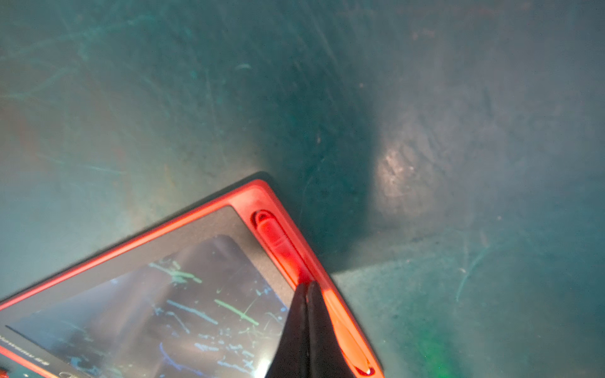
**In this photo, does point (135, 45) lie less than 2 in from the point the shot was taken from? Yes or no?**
No

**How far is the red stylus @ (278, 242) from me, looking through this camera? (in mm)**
87 mm

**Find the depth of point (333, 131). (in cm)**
7 cm

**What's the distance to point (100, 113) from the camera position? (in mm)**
73 mm

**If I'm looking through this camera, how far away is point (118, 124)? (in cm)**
7 cm

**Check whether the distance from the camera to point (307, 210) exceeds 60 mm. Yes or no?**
Yes

